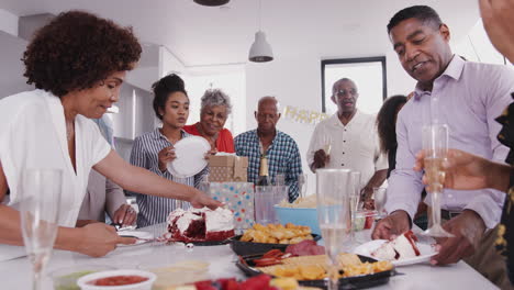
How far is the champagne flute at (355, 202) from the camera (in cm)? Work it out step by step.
Endpoints: (355, 171), (354, 241)
True size: about 24.0 cm
Size in pixels = sqrt((355 - 354)^2 + (241 - 171)^2) = 70 px
Focal length: about 400 px
Distance from the camera = focal length * true size / size in pixels = 400 * 24.0 / 70 = 137.1 cm
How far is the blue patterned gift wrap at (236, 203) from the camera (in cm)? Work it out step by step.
Endpoints: (237, 182), (237, 233)
True size: about 22.0 cm
Size in pixels = 233 - 182 = 51 px
Distance from the camera = focal length * true size / size in pixels = 400 * 22.0 / 51 = 172.5 cm
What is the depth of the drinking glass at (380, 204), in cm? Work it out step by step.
Endpoints: (380, 186), (380, 218)
True size: about 12.3 cm
Size in pixels = 218 - 186 = 32 px
Distance from the camera = focal length * true size / size in pixels = 400 * 12.3 / 32 = 153.8 cm
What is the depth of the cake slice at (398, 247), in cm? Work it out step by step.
Endpoints: (370, 255), (415, 241)
True size: about 13.3 cm
Size in pixels = sqrt((415 - 370)^2 + (255 - 241)^2) = 47 px
Distance from the camera = focal length * true size / size in pixels = 400 * 13.3 / 47 = 113.2 cm
